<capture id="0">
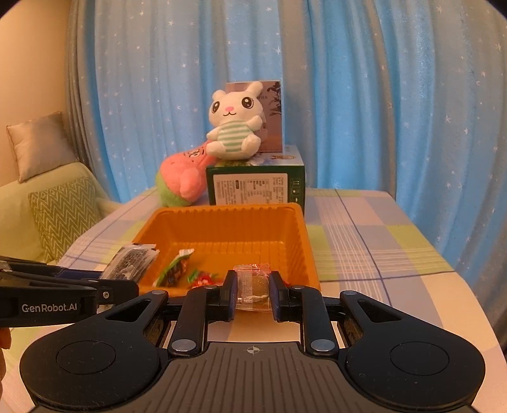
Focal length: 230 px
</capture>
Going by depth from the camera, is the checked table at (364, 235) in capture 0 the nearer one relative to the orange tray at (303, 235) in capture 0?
No
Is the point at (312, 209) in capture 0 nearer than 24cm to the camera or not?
No
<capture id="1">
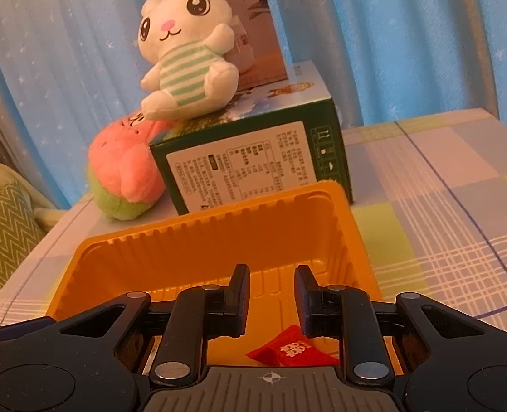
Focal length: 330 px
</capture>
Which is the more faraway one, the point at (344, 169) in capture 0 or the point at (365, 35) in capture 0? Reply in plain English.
The point at (344, 169) in capture 0 is more distant.
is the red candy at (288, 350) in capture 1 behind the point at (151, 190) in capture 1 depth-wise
No
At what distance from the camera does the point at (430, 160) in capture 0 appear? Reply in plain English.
60.1cm or so.
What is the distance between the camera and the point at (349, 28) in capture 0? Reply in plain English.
Looks like 52.1cm.
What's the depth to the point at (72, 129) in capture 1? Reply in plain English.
It's 101.9cm away.
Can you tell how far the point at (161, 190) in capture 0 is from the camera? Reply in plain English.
57.2cm from the camera.
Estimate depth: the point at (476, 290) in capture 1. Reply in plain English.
I'd estimate 22.6cm.
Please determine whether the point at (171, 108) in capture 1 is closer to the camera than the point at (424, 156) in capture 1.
Yes
